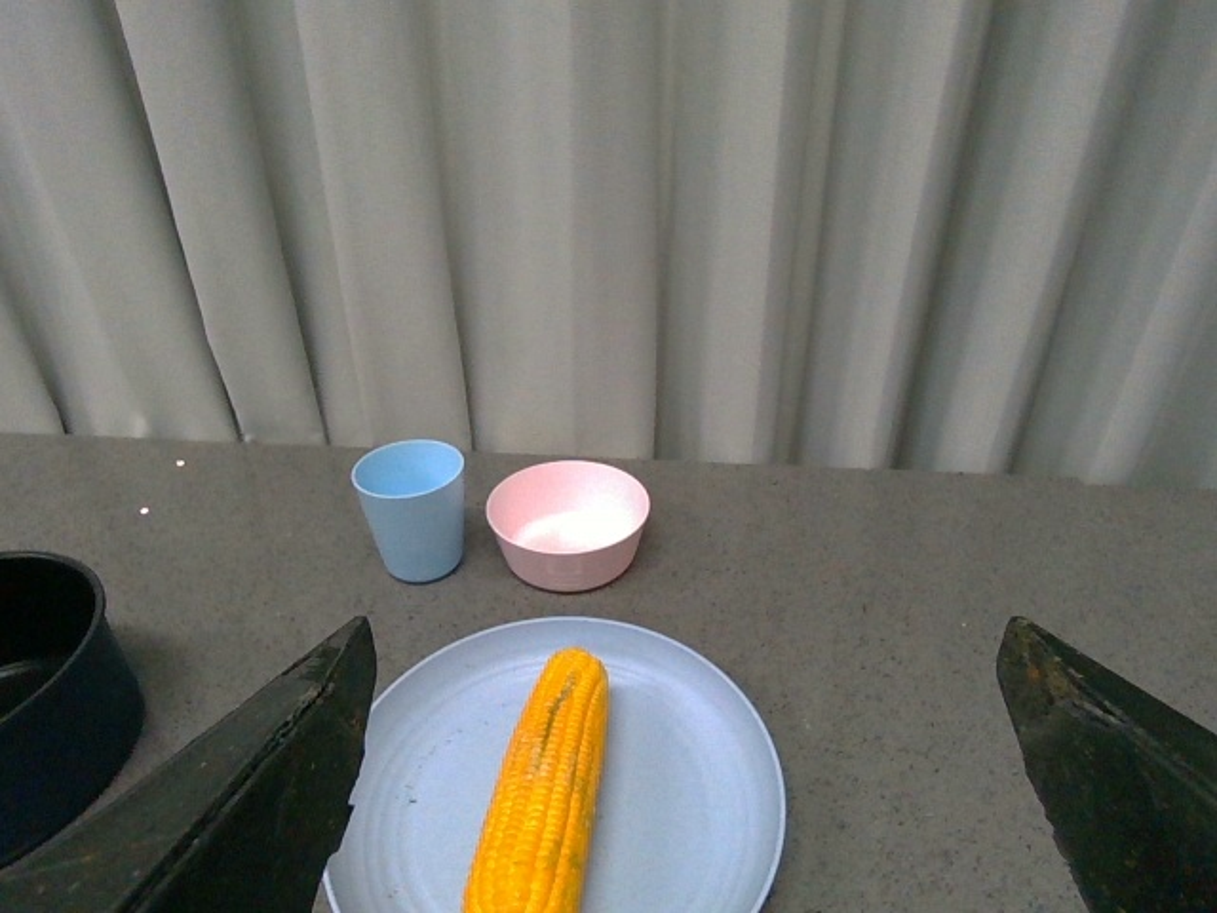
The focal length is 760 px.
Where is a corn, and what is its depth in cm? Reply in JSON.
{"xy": [529, 860], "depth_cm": 31.3}
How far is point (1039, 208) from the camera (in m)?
0.576
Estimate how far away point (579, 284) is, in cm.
61.9
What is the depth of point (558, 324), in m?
0.646
